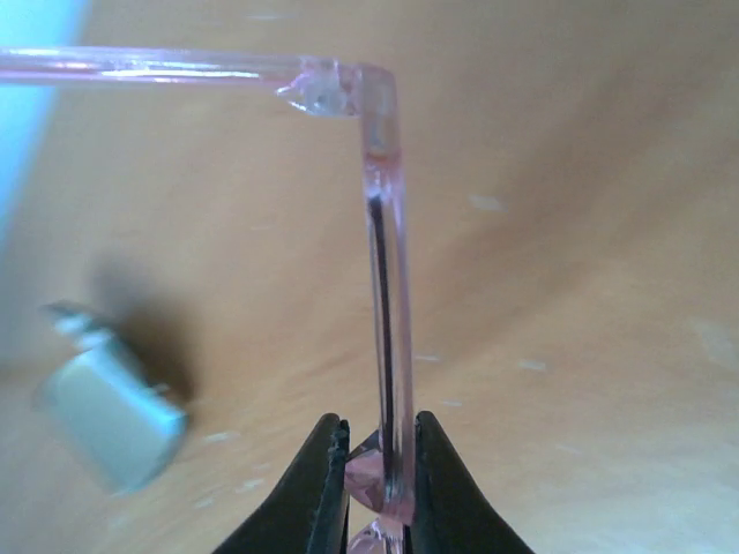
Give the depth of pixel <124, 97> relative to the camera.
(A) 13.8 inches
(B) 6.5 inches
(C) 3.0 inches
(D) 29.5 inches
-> (A)
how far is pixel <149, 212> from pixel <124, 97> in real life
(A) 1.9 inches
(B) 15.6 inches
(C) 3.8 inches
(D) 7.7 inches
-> (C)
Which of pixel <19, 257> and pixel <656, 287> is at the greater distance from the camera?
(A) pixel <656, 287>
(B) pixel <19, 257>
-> (B)
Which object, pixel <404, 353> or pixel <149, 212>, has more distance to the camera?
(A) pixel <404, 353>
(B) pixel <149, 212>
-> (B)
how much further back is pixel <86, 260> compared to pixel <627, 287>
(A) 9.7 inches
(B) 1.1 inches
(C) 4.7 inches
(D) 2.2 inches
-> (A)
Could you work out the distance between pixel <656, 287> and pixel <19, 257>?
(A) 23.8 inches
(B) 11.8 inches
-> (A)
